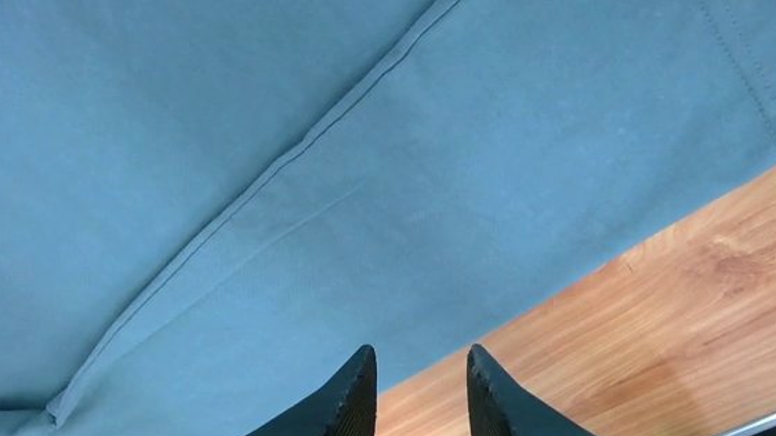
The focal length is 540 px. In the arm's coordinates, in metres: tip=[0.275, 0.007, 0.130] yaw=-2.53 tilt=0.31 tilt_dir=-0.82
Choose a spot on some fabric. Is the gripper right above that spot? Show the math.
Fabric: pixel (572, 101)
Going straight down, the gripper lands at: (435, 198)
Gap right in the image ≈ 0.057 m
Gap up in the image ≈ 0.044 m
Image right, in the arm's axes = (cos(yaw), sin(yaw)) = (cos(-2.53), sin(-2.53)) = (-0.819, -0.574)
Image up, in the arm's axes = (-sin(yaw), cos(yaw)) = (0.574, -0.819)
Move = gap right × image right + gap up × image up = 0.057 × (-0.819, -0.574) + 0.044 × (0.574, -0.819) = (-0.021, -0.069) m
Goal = tip + move = (0.275, 0.007) + (-0.021, -0.069) = (0.254, -0.062) m
Length of the move = √((-0.021)² + (-0.069)²) = 0.072 m
Lined up (within 0.02 m)? 0.072 ≥ 0.02, so no
